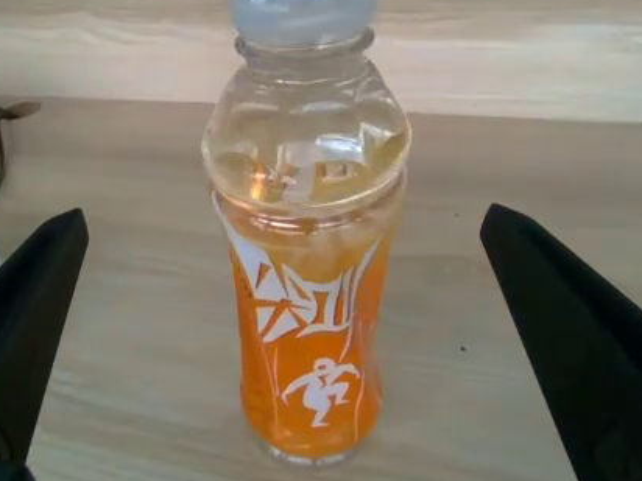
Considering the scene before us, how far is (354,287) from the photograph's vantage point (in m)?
0.18

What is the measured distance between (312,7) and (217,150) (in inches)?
1.97

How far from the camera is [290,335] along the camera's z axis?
0.613 feet

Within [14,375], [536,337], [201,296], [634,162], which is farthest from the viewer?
[634,162]

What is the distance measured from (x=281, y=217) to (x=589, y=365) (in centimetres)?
8.8

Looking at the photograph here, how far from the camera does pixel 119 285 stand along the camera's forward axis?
0.33 meters

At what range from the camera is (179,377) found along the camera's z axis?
277mm

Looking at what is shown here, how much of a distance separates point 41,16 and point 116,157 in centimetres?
19.3

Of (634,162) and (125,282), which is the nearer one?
(125,282)

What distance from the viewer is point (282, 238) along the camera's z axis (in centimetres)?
15.5

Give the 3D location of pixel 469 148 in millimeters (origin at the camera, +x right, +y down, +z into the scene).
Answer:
(126, -80, 459)

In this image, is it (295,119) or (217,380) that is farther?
(217,380)

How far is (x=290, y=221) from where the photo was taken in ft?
0.50

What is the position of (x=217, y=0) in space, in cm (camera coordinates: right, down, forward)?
(-9.8, -22.7, 46.7)

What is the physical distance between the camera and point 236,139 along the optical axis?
0.16m

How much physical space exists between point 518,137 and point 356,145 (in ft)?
1.18

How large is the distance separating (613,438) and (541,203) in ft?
1.10

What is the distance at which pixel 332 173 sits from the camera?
0.15 meters

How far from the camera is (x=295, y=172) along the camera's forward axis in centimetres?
15.2

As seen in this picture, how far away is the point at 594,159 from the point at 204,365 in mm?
353

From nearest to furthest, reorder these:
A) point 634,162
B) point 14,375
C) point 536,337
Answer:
point 14,375 → point 536,337 → point 634,162

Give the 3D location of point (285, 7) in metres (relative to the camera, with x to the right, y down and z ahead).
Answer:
(-0.010, -0.064, 0.138)

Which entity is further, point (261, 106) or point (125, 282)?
point (125, 282)
